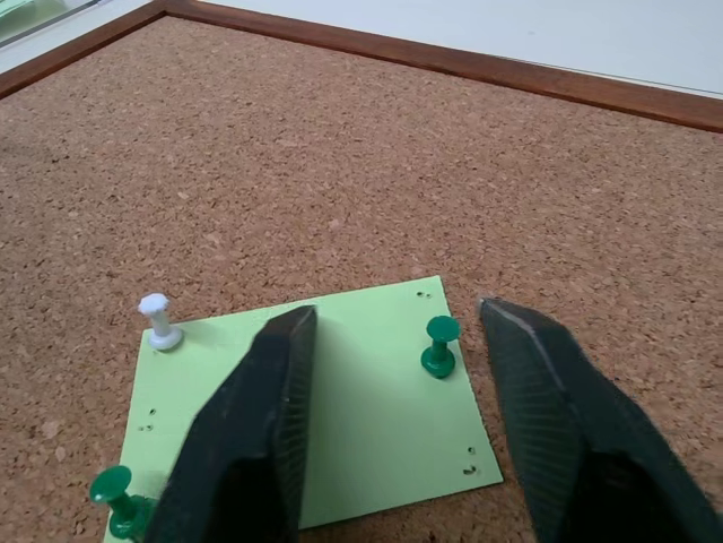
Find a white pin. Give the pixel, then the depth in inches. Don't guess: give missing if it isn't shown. (160, 319), 4 inches
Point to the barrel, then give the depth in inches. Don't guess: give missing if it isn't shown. missing
